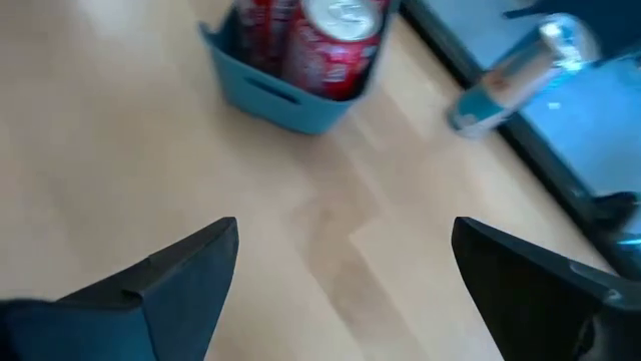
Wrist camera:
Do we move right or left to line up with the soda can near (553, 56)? right
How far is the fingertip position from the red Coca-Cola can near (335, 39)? 16.0 cm
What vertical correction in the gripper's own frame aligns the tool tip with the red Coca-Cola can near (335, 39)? 6.7 cm up
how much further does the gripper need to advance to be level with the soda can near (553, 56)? 19.0 cm
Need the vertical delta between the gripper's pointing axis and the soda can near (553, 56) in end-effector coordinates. 5.7 cm up
